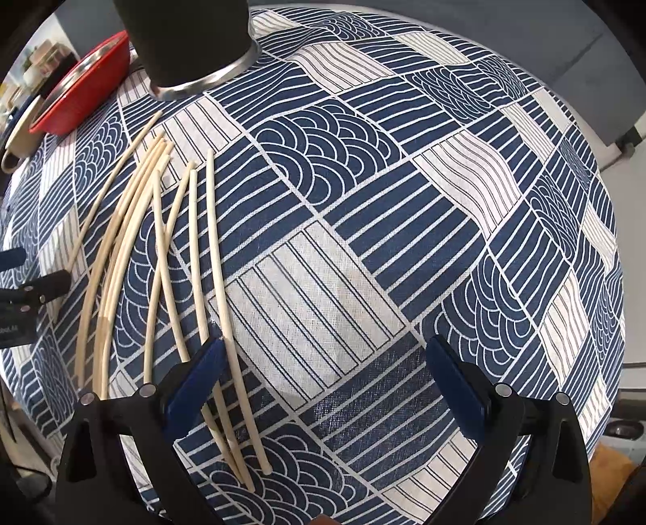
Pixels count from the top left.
Query: What's the depth to the surface at [376, 415]? (Unit: centimetres)
Result: 11.1 cm
Query: What is the distance between the camera and the surface at [450, 278]? (Unit: centimetres)
Result: 12.7 cm
Query: Can you see whether the surface at [229, 79] or the surface at [187, 412] is farther from the camera?
Result: the surface at [229, 79]
